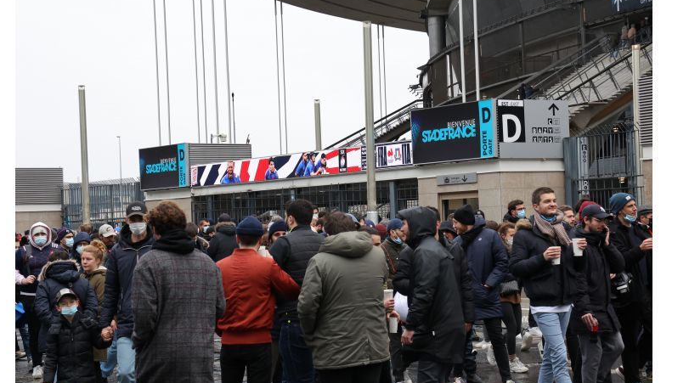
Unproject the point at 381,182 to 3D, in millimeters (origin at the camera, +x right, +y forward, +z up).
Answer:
(1075, 26955, 269)

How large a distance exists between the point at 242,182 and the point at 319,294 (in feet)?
84.1

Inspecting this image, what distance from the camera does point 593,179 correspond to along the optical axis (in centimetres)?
2268

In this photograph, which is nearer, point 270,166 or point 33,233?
point 33,233

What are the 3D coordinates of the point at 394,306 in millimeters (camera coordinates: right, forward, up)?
(422, 7884, -966)

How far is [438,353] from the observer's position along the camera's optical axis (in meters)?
7.30

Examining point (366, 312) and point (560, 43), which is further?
point (560, 43)

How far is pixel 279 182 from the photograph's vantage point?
100 feet

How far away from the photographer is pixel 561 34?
35554mm

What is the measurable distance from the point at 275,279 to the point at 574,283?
8.82ft

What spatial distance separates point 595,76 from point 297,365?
77.0ft

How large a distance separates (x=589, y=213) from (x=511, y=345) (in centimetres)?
299

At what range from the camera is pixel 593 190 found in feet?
74.6

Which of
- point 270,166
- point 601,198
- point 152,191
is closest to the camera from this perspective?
point 601,198

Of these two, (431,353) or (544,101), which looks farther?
(544,101)

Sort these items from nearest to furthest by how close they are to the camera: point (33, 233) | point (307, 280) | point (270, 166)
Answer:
point (307, 280)
point (33, 233)
point (270, 166)

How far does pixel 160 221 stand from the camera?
6461 mm

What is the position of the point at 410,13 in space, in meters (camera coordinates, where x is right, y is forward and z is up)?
(4.54, 64.35, 12.23)

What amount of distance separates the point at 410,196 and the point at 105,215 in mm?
17504

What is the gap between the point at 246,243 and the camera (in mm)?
7293

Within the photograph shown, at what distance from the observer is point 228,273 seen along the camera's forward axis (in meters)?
7.22

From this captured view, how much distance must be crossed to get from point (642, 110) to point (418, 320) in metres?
16.3

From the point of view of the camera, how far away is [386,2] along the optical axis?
61.6 m
